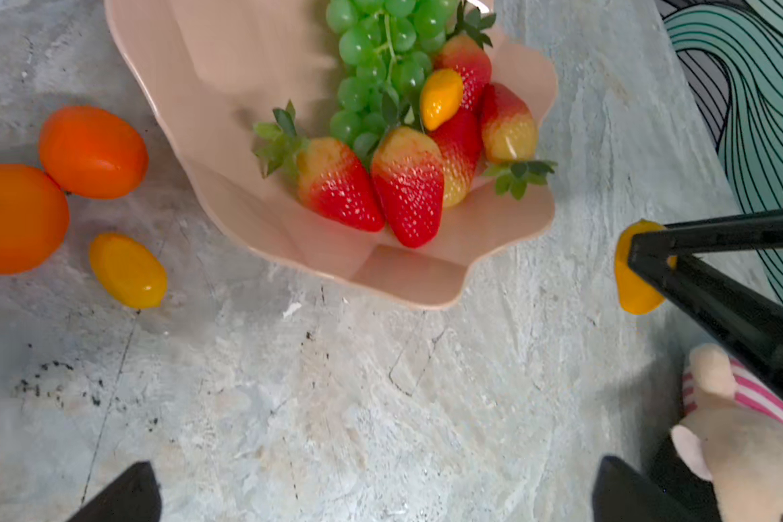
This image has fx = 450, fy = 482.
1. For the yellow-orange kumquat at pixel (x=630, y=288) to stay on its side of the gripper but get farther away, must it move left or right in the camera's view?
right
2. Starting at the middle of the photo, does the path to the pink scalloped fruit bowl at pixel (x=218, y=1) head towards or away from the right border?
away from
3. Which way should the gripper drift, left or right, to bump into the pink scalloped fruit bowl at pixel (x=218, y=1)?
left
